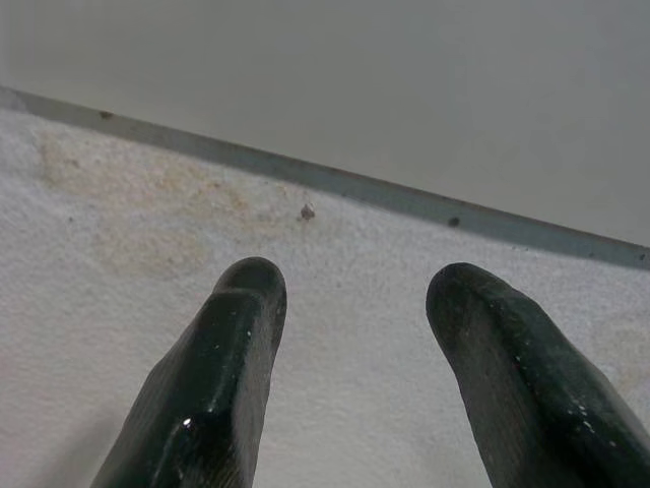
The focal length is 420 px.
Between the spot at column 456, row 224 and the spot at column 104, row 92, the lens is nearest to the spot at column 104, row 92.
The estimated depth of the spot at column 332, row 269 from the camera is 154 mm.
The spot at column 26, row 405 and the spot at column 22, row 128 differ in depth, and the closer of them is the spot at column 22, row 128.
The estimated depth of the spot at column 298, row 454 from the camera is 212 mm.
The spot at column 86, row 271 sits 148 mm from the camera.
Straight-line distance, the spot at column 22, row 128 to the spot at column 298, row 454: 185 mm.
